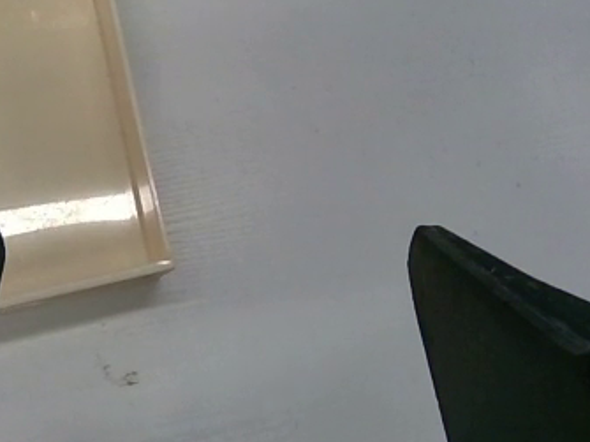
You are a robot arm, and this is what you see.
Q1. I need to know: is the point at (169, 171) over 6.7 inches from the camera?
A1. yep

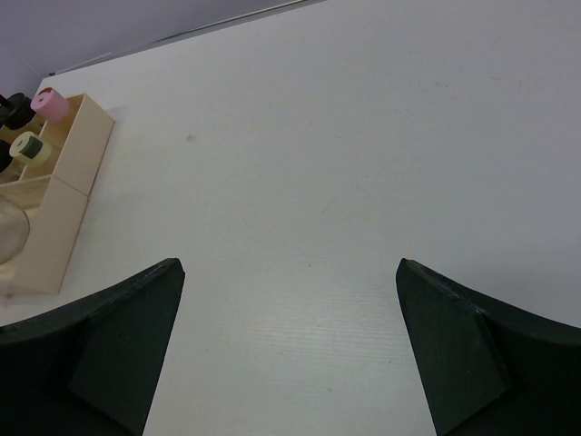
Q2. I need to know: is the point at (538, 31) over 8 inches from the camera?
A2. yep

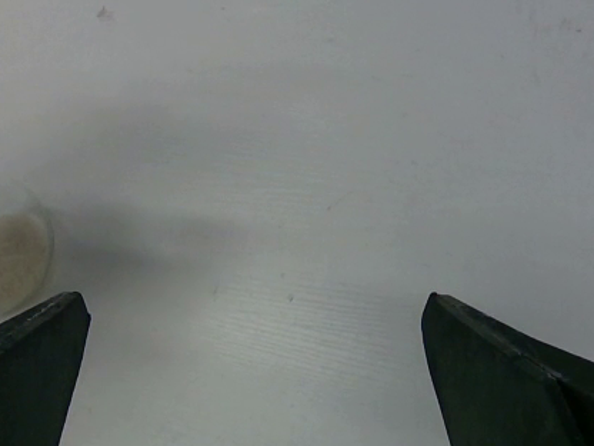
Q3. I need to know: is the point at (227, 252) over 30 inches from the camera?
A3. nope

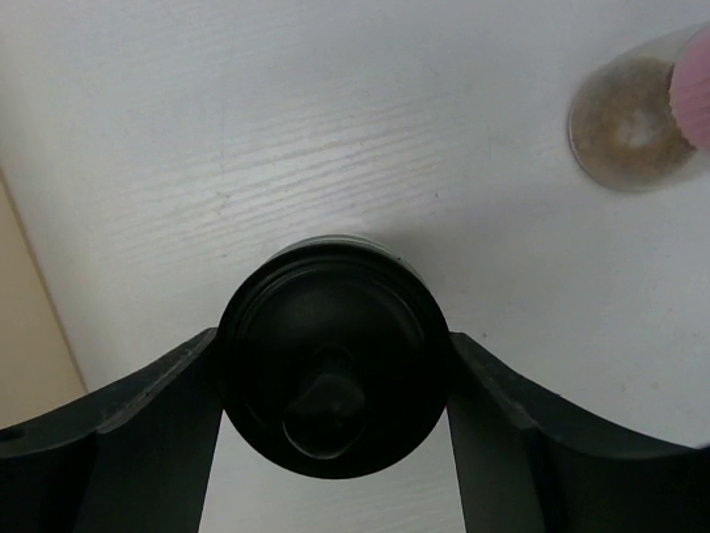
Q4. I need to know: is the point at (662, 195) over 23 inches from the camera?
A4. nope

